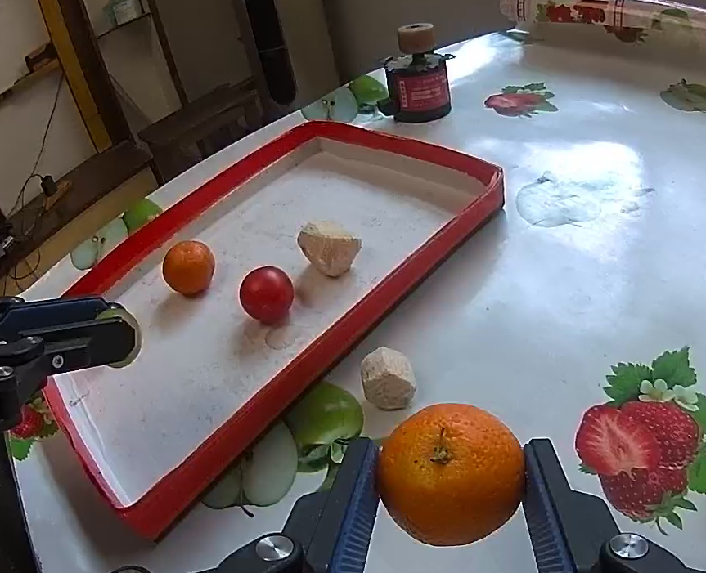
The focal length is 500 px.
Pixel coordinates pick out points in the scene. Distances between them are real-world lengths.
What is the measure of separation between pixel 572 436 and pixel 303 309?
0.542 feet

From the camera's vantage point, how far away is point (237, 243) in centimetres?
36.2

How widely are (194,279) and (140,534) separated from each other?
6.55 inches

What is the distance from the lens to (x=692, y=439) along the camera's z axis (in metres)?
0.177

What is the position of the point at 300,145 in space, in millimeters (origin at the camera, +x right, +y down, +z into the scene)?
(-49, -123, 431)

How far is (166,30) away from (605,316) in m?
2.088

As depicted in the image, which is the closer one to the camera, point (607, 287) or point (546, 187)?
point (607, 287)

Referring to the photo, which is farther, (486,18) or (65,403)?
(486,18)

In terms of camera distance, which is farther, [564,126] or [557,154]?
[564,126]

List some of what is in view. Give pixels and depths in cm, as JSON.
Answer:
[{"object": "tray", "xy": [303, 380], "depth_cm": 23.7}, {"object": "fruit-print tablecloth", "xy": [679, 267], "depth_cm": 24.9}]

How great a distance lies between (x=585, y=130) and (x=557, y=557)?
399 mm

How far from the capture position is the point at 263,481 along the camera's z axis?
21.9 cm

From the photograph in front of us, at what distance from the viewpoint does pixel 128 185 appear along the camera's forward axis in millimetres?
1695

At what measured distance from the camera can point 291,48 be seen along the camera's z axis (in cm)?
184.5

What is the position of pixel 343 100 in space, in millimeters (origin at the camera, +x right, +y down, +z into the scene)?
(-15, -188, 486)

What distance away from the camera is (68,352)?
0.173 meters

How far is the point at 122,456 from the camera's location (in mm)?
247

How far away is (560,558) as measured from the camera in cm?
6.8
